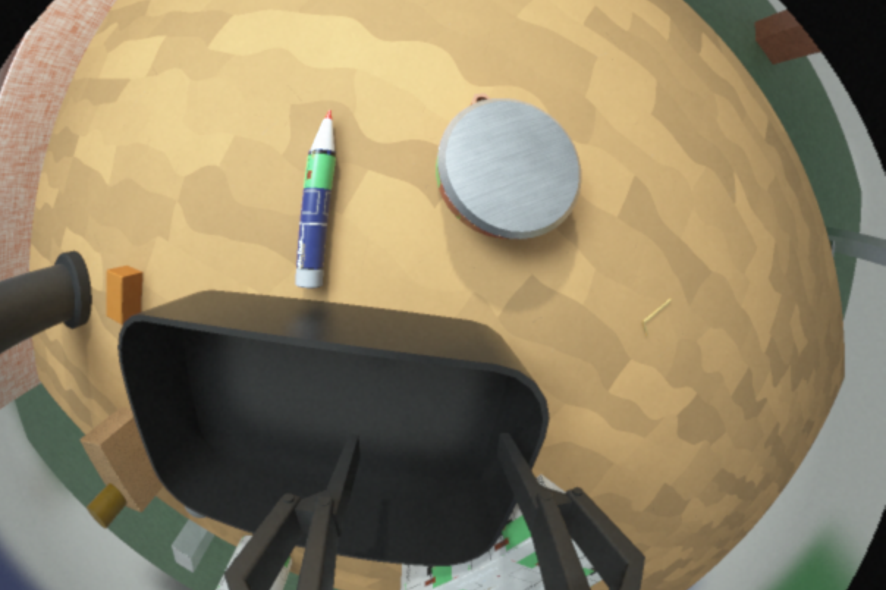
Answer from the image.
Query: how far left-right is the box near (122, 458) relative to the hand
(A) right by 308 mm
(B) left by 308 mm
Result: (B)
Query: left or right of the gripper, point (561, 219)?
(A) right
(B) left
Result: (A)
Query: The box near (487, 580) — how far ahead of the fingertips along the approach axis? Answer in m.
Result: 0.020 m.
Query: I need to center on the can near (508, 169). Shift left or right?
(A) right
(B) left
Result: (A)
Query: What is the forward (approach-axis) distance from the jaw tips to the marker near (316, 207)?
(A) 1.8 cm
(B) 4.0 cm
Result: (B)
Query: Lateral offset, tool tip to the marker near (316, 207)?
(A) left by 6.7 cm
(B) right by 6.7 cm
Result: (A)
